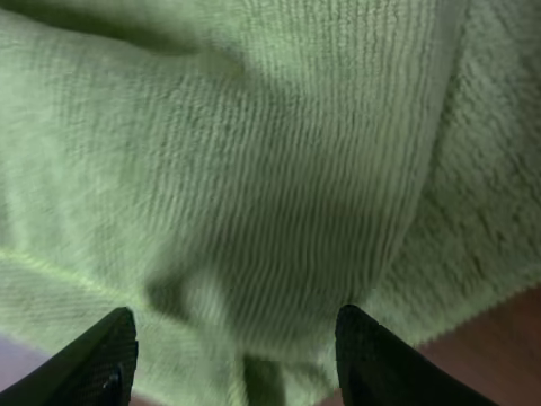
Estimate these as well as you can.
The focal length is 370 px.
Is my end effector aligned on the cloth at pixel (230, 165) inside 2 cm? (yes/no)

No

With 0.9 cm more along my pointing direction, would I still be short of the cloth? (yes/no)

Yes

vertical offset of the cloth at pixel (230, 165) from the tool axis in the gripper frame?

4.0 cm up

